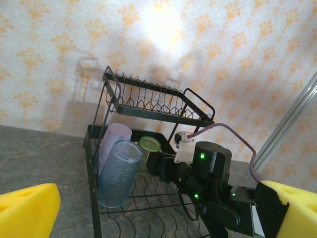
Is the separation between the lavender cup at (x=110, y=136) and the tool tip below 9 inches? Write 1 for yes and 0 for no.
0
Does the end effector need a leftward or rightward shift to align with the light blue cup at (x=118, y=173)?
From the hand's current position, the light blue cup at (x=118, y=173) is to the left.
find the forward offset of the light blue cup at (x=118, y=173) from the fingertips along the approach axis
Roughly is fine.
Along the tool axis, the light blue cup at (x=118, y=173) sits beyond the tool tip by 9 inches.
